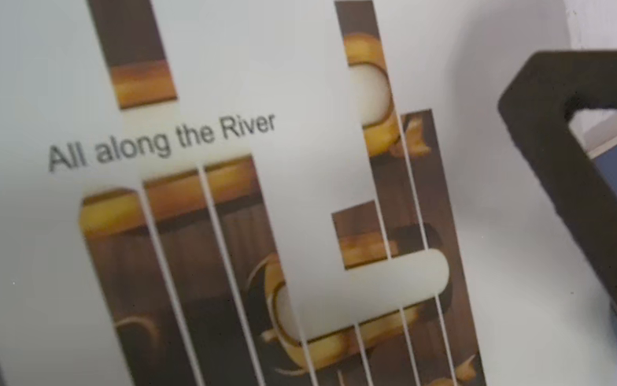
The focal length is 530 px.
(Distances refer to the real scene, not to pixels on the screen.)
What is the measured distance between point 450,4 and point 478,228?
0.057 metres

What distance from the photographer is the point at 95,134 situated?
10.1 cm

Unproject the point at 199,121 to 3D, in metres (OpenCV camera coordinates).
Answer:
(-0.020, -0.012, 0.110)

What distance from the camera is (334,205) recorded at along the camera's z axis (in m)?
0.125

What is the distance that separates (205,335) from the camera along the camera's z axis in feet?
0.357

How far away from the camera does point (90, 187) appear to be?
101 mm

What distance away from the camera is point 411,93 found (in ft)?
0.457

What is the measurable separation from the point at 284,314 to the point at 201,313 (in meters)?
0.019

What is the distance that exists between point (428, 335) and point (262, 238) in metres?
0.055

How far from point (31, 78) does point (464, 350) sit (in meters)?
0.116

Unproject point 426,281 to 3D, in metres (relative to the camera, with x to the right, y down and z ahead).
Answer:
(0.032, 0.023, 0.139)

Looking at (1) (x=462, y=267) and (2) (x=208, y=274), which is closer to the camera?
(2) (x=208, y=274)

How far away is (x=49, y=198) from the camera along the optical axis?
98 mm

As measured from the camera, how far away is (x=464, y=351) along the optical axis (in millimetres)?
144

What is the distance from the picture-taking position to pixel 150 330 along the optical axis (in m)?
0.104

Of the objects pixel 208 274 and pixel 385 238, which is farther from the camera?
pixel 385 238

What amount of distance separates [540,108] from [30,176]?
0.094 metres

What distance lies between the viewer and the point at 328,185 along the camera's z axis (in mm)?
125

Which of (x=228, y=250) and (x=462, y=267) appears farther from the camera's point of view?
(x=462, y=267)

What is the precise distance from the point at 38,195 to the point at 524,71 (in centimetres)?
9.4

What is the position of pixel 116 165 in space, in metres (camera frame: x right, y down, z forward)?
(-0.033, -0.003, 0.102)
